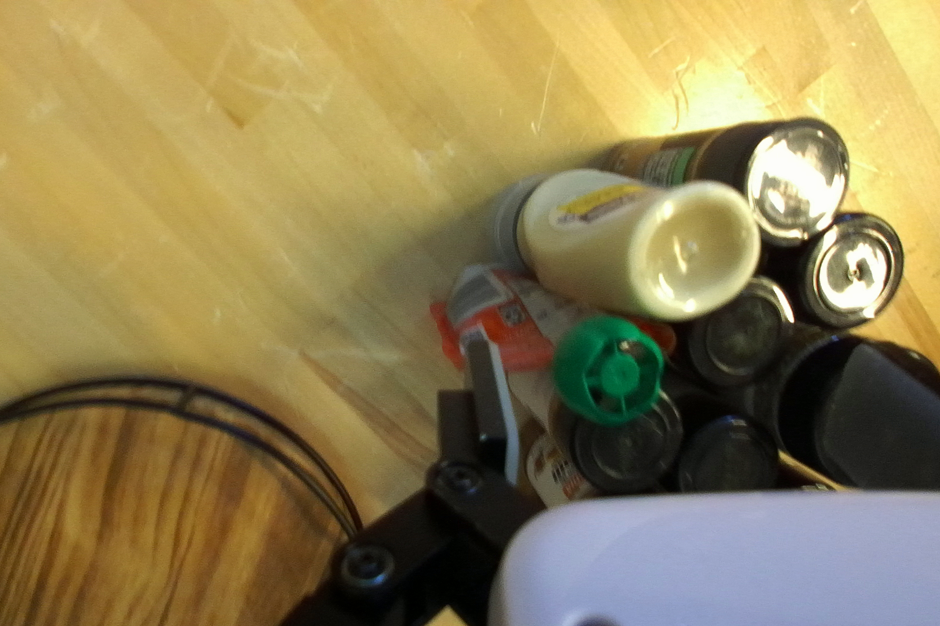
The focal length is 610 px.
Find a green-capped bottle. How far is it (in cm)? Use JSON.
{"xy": [608, 369], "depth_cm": 17.6}
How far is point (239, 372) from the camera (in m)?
0.308
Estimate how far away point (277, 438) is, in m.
0.295
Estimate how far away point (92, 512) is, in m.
0.286
